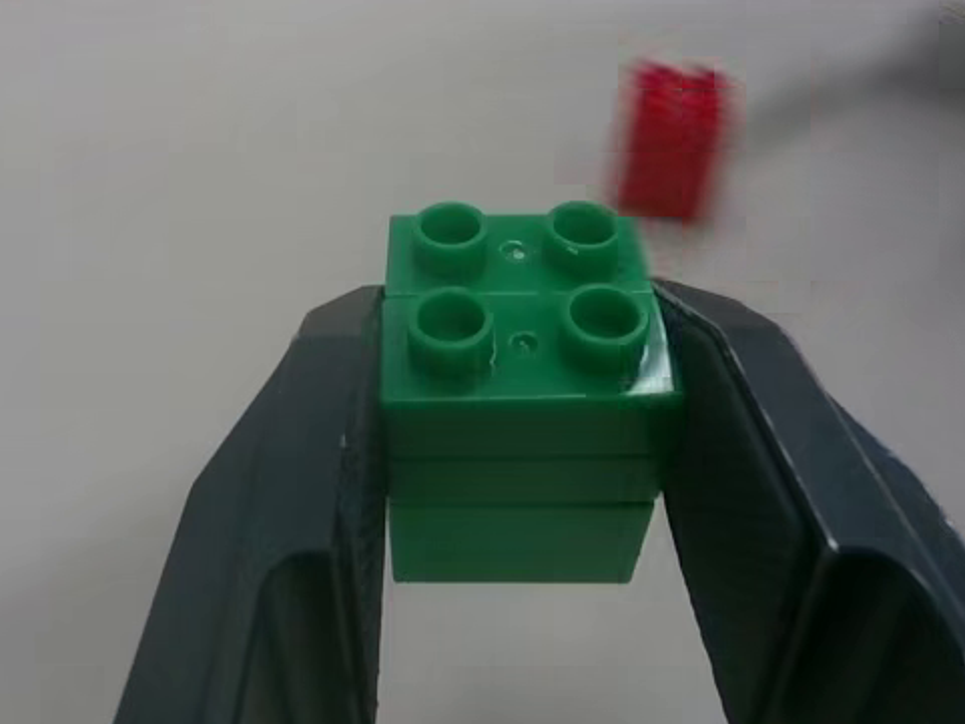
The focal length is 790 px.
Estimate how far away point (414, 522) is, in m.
0.087
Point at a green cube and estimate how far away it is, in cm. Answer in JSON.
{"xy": [524, 392], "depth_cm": 7.5}
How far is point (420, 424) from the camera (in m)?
0.076
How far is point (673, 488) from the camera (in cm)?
8.1
